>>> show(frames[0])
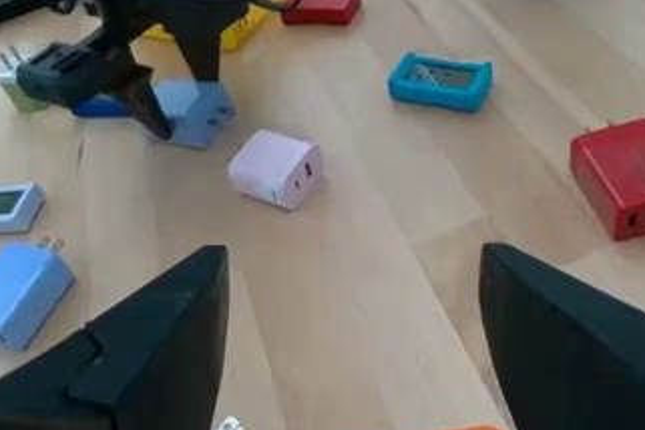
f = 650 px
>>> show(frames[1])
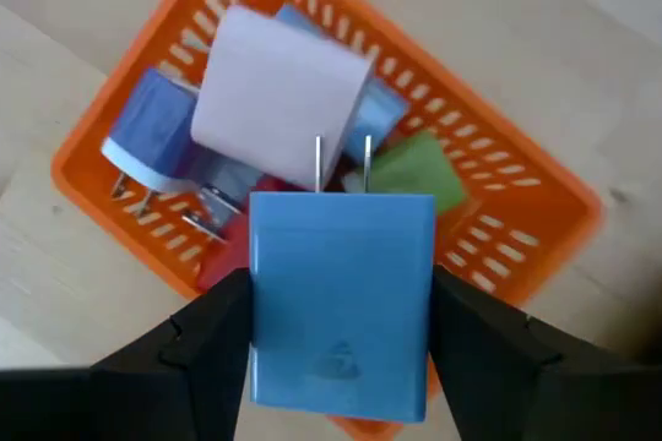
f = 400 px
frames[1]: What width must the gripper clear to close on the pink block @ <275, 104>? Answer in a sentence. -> The real-world width of the pink block @ <275, 104> is close to 4.2 centimetres.
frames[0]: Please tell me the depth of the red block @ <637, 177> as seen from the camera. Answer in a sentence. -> Along the camera's viewing axis, the red block @ <637, 177> is 32.9 centimetres out.
